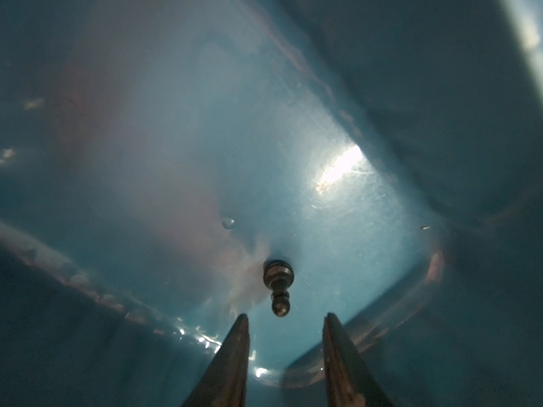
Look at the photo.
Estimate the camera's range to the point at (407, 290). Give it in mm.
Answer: Approximately 124 mm.
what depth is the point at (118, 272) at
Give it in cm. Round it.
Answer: Approximately 11 cm.
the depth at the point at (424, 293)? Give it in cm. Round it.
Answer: Approximately 12 cm.
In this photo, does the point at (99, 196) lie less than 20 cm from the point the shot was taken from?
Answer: Yes.
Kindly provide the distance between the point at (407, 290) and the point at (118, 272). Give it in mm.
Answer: Approximately 151 mm.
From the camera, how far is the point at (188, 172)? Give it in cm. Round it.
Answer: Approximately 10 cm.
